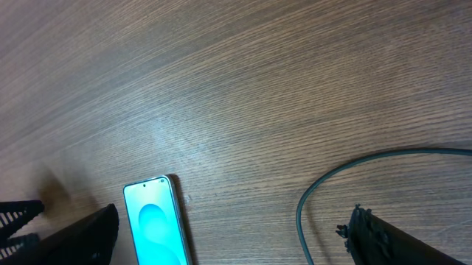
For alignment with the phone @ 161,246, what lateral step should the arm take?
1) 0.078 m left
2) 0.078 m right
1
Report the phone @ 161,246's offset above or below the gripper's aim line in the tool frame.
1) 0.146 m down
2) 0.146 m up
1
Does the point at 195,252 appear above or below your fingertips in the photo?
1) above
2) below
2
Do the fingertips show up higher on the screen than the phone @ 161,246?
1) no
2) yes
2
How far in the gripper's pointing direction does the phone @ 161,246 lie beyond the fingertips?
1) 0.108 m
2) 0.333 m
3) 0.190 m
1
